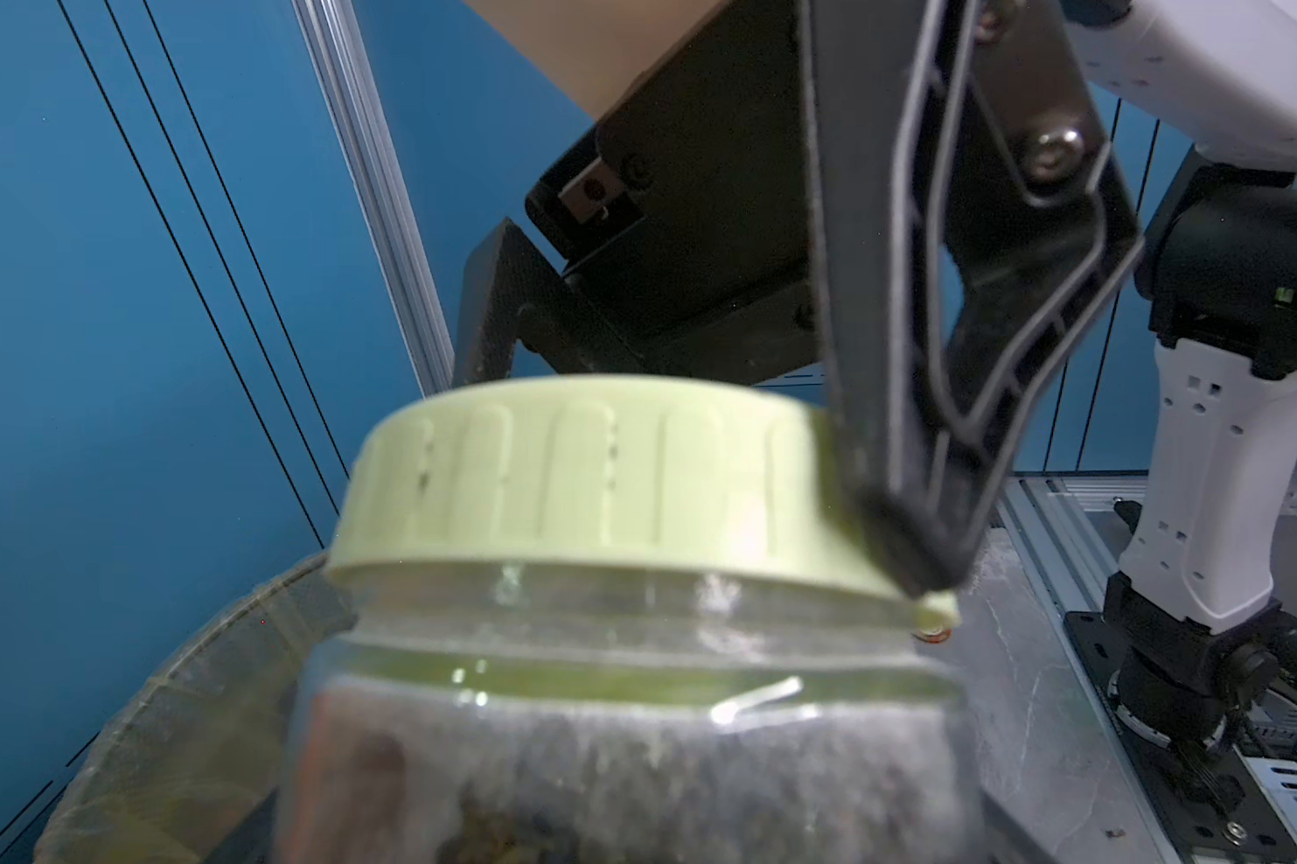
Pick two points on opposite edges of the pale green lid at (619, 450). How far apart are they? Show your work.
Actual span ≈ 1.6 cm
Edges: (616, 566), (621, 376)
Span in pixels = sqrt((621 - 616)^2 + (566 - 376)^2) = 190 px
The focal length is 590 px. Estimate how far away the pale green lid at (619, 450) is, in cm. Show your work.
Depth = focal length * actual span / span in pixels = 590 * 1.6 / 190 = 5.0 cm
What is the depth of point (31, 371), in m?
0.408
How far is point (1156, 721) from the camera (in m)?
0.450
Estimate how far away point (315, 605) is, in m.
0.365
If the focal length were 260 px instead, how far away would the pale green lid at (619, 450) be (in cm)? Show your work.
Depth = focal length * actual span / span in pixels = 260 * 1.6 / 190 = 2.2 cm
